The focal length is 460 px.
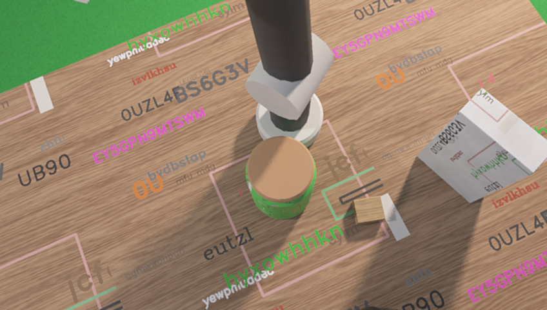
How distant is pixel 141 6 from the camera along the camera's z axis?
1.59 meters

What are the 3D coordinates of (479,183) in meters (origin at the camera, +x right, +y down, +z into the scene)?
(0.247, 0.034, 0.550)

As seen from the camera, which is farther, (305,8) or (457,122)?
(457,122)

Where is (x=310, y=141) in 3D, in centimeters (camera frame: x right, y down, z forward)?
(5.0, -1.8, 62.0)

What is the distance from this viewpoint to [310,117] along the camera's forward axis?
24.15 inches

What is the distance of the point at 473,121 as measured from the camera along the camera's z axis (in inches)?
18.43

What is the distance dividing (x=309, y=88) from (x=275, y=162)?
0.09 m

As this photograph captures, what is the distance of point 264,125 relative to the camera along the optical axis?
61.2 cm

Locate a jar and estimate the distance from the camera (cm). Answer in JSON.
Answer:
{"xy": [280, 176], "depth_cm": 50.5}

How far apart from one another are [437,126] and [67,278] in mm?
539

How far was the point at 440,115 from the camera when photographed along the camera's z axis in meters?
0.65

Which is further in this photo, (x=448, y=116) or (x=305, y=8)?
(x=448, y=116)

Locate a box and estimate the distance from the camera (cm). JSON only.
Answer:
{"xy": [484, 148], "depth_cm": 48.6}

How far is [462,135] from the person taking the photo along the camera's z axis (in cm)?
50.1

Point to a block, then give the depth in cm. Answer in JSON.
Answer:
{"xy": [368, 210], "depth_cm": 59.5}

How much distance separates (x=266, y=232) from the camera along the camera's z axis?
0.61 metres

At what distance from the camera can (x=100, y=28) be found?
156.6 cm

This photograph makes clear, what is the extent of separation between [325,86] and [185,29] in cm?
23.0

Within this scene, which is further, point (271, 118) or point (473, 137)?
point (271, 118)

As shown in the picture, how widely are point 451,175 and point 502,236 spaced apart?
105 millimetres
